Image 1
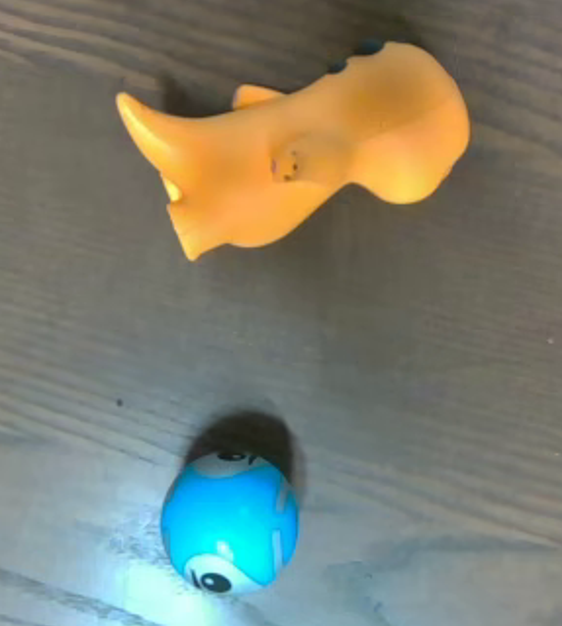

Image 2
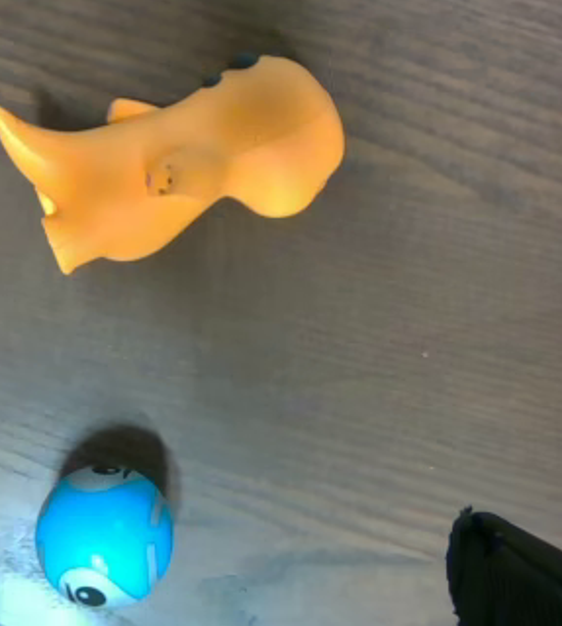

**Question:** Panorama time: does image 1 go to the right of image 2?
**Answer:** no

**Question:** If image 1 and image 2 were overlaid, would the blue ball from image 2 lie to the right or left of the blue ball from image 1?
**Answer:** left

